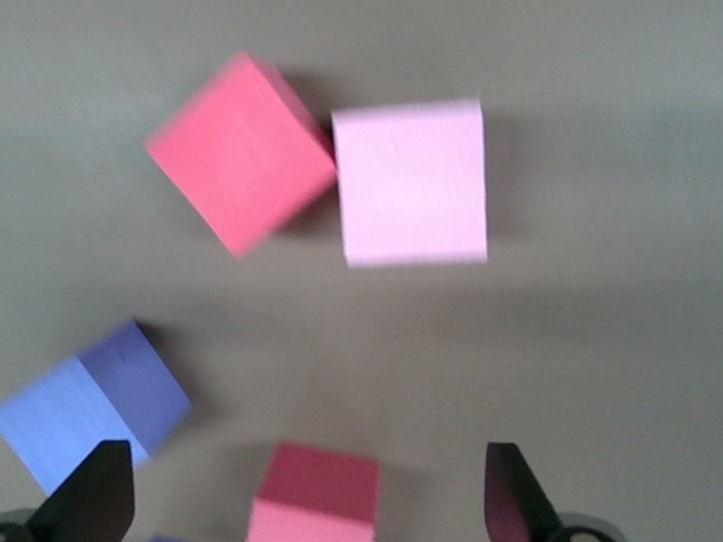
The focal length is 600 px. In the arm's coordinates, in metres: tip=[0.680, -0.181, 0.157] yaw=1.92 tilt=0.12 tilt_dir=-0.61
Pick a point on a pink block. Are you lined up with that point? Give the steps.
Pink block: pixel (243, 150)
Where the gripper would land: (355, 318)
Offset right in the image ≈ -0.041 m
Offset up in the image ≈ 0.090 m
Image right, in the arm's axes = (cos(yaw), sin(yaw)) = (cos(1.92), sin(1.92)) = (-0.342, 0.940)
Image up, in the arm's axes = (-sin(yaw), cos(yaw)) = (-0.940, -0.342)
Move = offset right × image right + offset up × image up = -0.041 × (-0.342, 0.940) + 0.090 × (-0.940, -0.342) = (-0.071, -0.069) m
Target = tip + move = (0.680, -0.181) + (-0.071, -0.069) = (0.609, -0.250) m
Length of the move = √((-0.071)² + (-0.069)²) = 0.099 m
Lined up (within 0.02 m)? 0.099 ≥ 0.02, so no
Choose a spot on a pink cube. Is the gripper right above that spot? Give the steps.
Pink cube: pixel (411, 159)
Where the gripper would land: (355, 318)
Offset right in the image ≈ 0.030 m
Offset up in the image ≈ 0.085 m
Image right, in the arm's axes = (cos(yaw), sin(yaw)) = (cos(1.92), sin(1.92)) = (-0.342, 0.940)
Image up, in the arm's axes = (-sin(yaw), cos(yaw)) = (-0.940, -0.342)
Move = offset right × image right + offset up × image up = 0.030 × (-0.342, 0.940) + 0.085 × (-0.940, -0.342) = (-0.090, -0.001) m
Target = tip + move = (0.680, -0.181) + (-0.090, -0.001) = (0.590, -0.182) m
Length of the move = √((-0.090)² + (-0.001)²) = 0.090 m
Lined up (within 0.02 m)? 0.090 ≥ 0.02, so no
